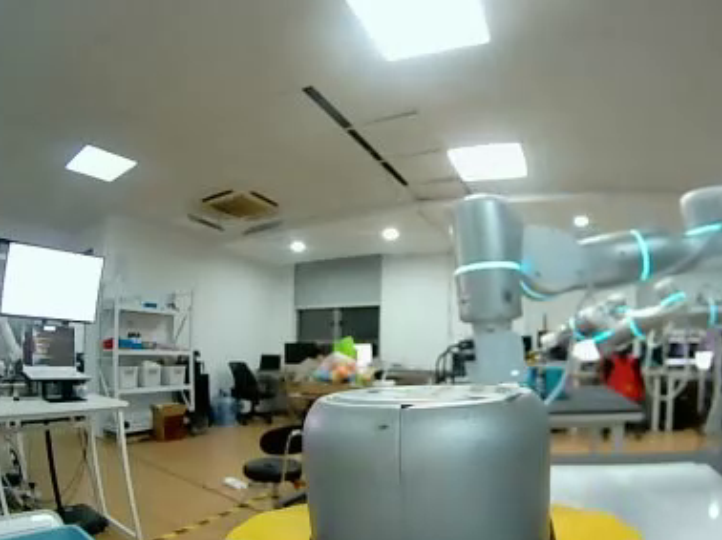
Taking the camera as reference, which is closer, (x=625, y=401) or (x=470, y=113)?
(x=625, y=401)

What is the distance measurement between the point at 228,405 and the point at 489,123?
4.48 meters

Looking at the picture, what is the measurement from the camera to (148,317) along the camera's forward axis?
4.56 m

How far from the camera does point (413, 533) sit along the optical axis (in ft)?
0.19

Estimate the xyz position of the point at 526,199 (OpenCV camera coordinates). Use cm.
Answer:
(163.7, -76.1, 383.5)

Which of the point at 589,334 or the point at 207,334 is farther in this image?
the point at 207,334

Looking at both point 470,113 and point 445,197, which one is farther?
point 445,197

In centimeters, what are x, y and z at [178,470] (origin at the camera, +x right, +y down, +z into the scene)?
(-159.2, 154.5, 281.5)

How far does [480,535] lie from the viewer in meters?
0.06

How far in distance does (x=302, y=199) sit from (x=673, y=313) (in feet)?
12.06

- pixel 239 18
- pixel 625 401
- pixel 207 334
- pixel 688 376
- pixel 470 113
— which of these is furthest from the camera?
pixel 207 334

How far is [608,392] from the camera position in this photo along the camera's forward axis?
1896mm

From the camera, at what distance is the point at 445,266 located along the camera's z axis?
206.68 inches

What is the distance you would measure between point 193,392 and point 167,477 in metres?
2.07

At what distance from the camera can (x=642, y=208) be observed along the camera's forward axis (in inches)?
140.97

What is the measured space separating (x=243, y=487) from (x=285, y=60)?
2.84 m

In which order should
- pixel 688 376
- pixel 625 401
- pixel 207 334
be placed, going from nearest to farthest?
pixel 625 401, pixel 688 376, pixel 207 334

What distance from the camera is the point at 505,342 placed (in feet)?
1.77

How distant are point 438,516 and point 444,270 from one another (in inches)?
208.52

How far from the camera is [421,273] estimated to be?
535.5 cm

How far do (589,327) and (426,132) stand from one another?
199.7cm

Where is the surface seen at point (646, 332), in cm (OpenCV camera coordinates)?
(114.9, 22.4, 133.2)

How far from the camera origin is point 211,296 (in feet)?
17.33
